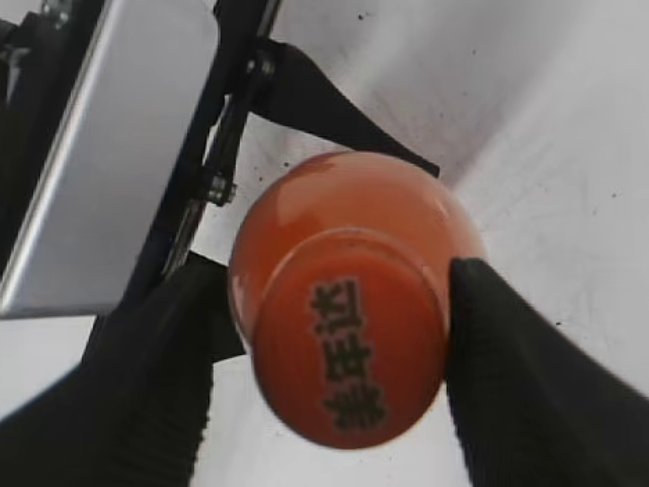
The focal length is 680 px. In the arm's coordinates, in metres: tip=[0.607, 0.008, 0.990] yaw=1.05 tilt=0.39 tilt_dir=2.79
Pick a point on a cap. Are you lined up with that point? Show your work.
Cap: at (348, 340)
Going straight down, the gripper lands at: (330, 317)
Error right in the picture ≈ 0.003 m
Error up in the picture ≈ 0.002 m
Picture right, in the arm's axes = (cos(yaw), sin(yaw)) = (cos(1.05), sin(1.05)) = (0.498, 0.867)
Picture up, in the arm's axes = (-sin(yaw), cos(yaw)) = (-0.867, 0.498)
Move = error right · picture right + error up · picture up = 0.003 · (0.498, 0.867) + 0.002 · (-0.867, 0.498) = (0.000, 0.004) m
Target = tip + move = (0.607, 0.008) + (0.000, 0.004) = (0.607, 0.012) m
Distance to move = √(0.000² + 0.004²) = 0.004 m
Lined up (within 0.02 m)? 0.004 < 0.02, so yes
